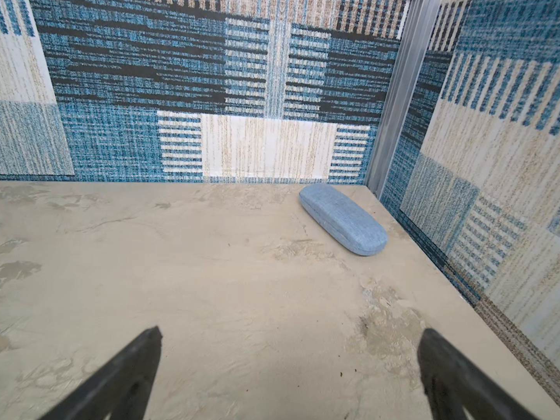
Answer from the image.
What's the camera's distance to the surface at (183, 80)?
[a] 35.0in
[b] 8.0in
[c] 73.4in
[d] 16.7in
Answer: [d] 16.7in
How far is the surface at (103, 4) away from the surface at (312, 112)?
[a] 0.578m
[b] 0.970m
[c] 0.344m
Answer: [c] 0.344m
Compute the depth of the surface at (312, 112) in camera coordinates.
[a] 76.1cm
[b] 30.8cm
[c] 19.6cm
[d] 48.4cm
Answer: [d] 48.4cm
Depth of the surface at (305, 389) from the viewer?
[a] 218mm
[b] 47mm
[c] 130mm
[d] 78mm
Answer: [a] 218mm
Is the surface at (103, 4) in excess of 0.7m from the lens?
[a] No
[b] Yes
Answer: [a] No
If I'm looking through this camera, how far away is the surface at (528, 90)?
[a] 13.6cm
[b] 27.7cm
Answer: [b] 27.7cm
